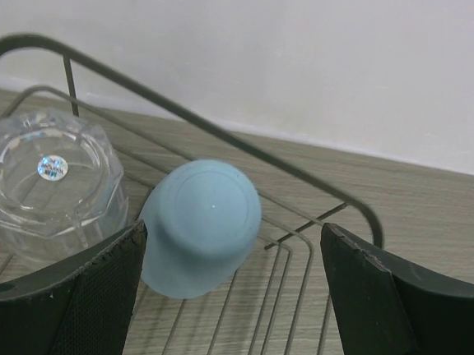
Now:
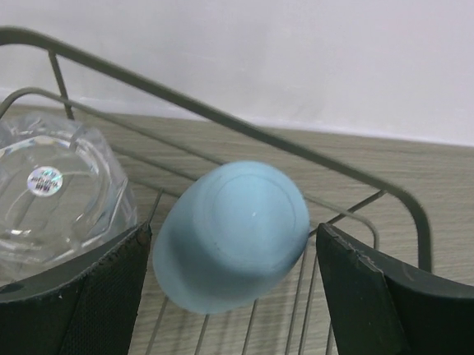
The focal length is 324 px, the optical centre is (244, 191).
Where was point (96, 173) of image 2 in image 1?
[97, 165]
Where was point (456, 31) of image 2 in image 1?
[424, 65]
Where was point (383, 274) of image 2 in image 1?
on the gripper
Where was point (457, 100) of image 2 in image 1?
[428, 125]
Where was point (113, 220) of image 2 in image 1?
[108, 205]
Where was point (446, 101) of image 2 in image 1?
[419, 125]
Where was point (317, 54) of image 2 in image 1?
[302, 74]
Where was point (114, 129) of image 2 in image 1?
[114, 126]
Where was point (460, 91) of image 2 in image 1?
[431, 117]
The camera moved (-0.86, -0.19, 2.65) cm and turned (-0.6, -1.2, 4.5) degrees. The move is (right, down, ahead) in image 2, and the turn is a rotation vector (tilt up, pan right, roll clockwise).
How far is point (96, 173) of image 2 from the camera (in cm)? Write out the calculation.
Match in image 1: (97, 165)
Lens distortion: small
Corrected for the turn = (97, 165) rotated by (0.6, 1.2, -4.5) degrees = (103, 173)
Parallax in x = 103 - 96 = 7 px, too small to triangulate
Depth ≈ 14.1 cm
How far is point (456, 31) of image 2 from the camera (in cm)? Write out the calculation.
Match in image 1: (424, 65)
Lens distortion: small
Corrected for the turn = (424, 65) rotated by (0.6, 1.2, -4.5) degrees = (423, 45)
Parallax in x = 423 - 456 = -33 px
Pixels from centre = 423 - 244 = 179 px
Depth = (focal length * move right - pixels from centre * move ahead) / parallax = (324 * (-0.86) - 179 * 2.65) / (-33) = (-278.64 - 474.35) / (-33) = -752.99 / (-33) = 22.8 cm
